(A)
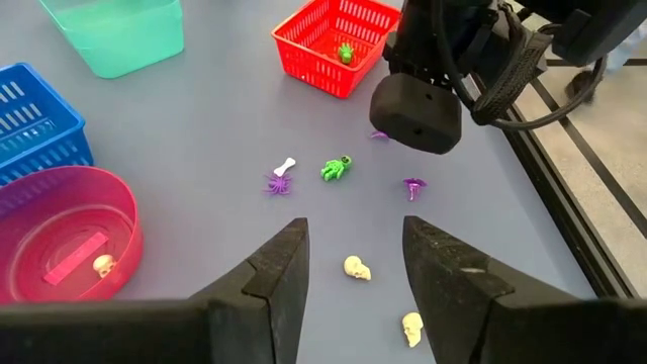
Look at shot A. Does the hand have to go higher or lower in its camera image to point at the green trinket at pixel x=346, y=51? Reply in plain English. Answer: Pointing the TCP at the green trinket at pixel x=346, y=51 means moving it in the image up.
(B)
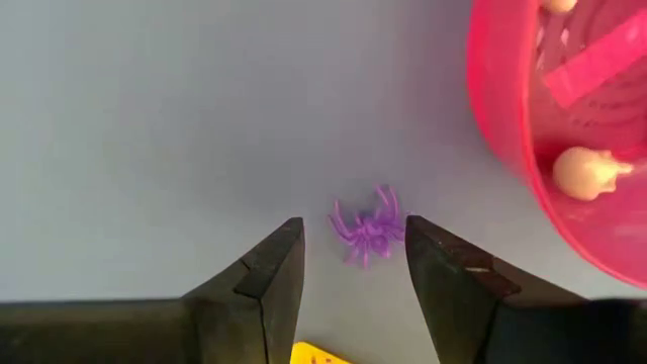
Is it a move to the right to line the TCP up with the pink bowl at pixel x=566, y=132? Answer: yes
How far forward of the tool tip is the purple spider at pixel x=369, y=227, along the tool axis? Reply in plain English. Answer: Counting only the direction the gripper points, the purple spider at pixel x=369, y=227 is ahead of the jaw tips by 0.012 metres.
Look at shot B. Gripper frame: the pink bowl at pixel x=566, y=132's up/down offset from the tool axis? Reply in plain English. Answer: To bring the jaws onto the pink bowl at pixel x=566, y=132 vertically in the wrist view, the gripper should travel 0.034 metres up.
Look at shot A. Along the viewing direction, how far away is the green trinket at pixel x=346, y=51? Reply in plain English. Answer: Along the camera's viewing axis, the green trinket at pixel x=346, y=51 is 0.442 metres out.
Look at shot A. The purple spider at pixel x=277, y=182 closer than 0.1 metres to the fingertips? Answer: no
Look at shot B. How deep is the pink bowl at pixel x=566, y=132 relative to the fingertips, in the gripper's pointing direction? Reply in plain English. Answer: The remaining forward travel before the fingers are even with the pink bowl at pixel x=566, y=132 is 0.010 metres.
